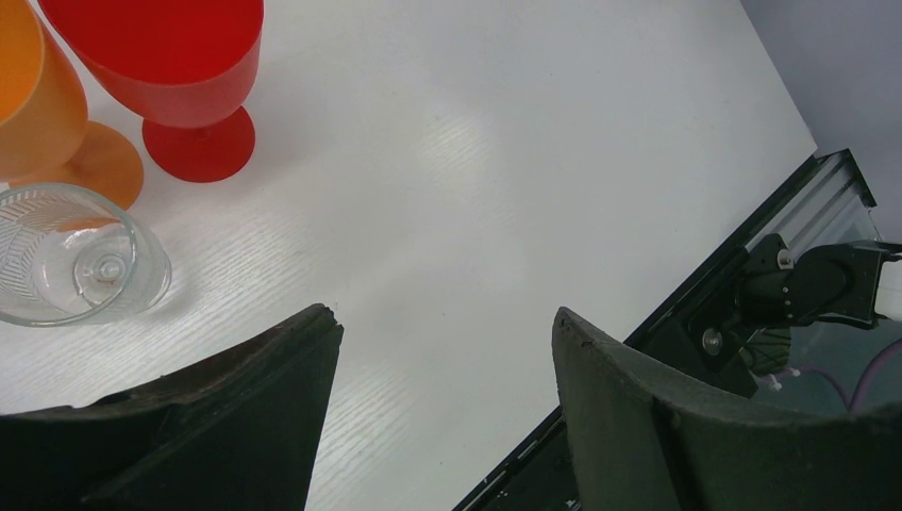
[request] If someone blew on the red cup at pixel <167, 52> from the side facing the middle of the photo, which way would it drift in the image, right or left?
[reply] left
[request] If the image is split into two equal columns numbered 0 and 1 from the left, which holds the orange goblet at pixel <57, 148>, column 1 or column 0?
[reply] column 0
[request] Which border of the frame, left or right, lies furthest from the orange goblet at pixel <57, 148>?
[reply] right
